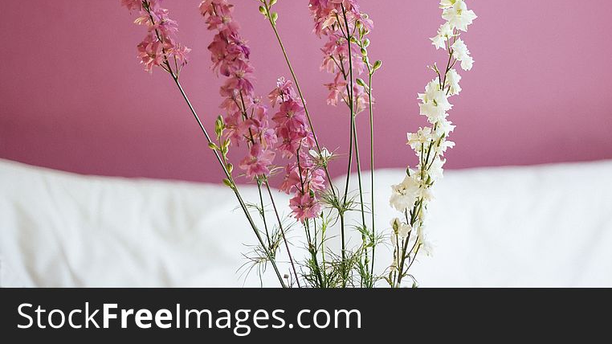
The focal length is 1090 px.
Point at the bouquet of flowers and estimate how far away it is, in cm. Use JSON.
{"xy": [289, 114], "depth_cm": 87.0}
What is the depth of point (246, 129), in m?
0.85
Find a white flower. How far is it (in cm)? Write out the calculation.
Position in the image: (434, 102)
Edge pixels: (431, 80), (435, 121)
Size in the image = sqrt((435 - 431)^2 + (121 - 80)^2) = 41 px
Physical size: about 3.4 cm
Distance from the camera = focal length * physical size / size in the image = 1090 * 3.4 / 41 = 90.4 cm
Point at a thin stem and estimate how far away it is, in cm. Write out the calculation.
Position in the image: (231, 183)
Edge pixels: (173, 75), (286, 286)
Size in the image = sqrt((286 - 173)^2 + (286 - 75)^2) = 239 px
Physical size: about 18.9 cm
Distance from the camera = focal length * physical size / size in the image = 1090 * 18.9 / 239 = 86.2 cm
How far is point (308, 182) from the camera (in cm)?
88.3
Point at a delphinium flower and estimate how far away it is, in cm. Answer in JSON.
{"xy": [164, 40], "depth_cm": 88.8}
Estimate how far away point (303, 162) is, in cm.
88.8
